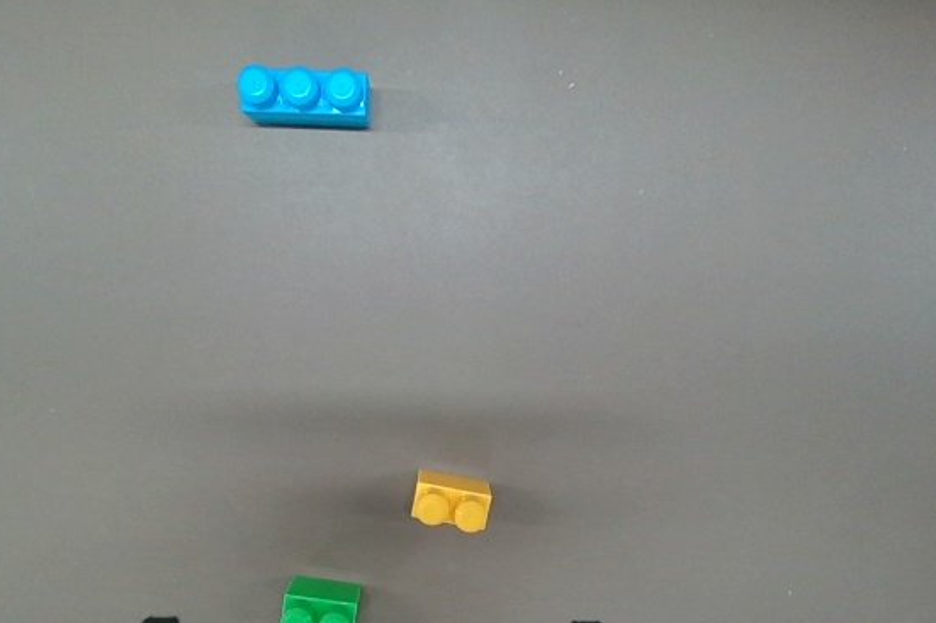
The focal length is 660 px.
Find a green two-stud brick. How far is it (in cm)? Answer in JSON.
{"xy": [321, 606], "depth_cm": 55.5}
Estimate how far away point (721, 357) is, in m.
0.558
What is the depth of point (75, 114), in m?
0.527
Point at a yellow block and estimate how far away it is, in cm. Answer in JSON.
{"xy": [445, 498], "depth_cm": 53.8}
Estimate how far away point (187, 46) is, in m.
0.518
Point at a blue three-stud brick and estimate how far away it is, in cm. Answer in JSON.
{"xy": [299, 97], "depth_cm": 47.9}
